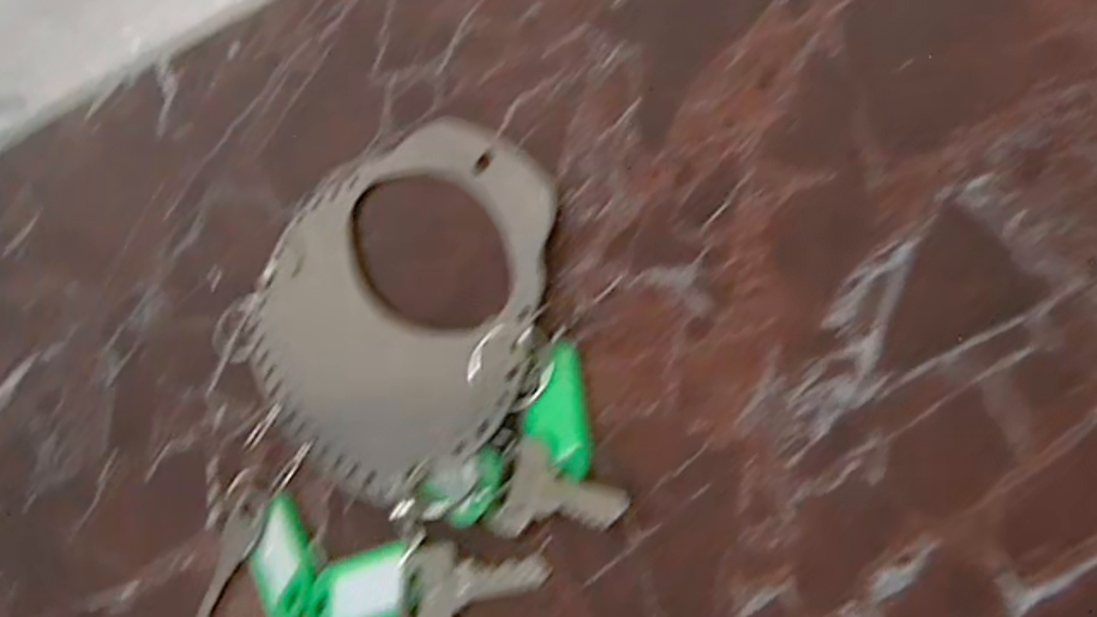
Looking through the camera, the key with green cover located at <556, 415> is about 34.1 centimeters away.
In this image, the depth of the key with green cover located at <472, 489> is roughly 34.1 centimeters.
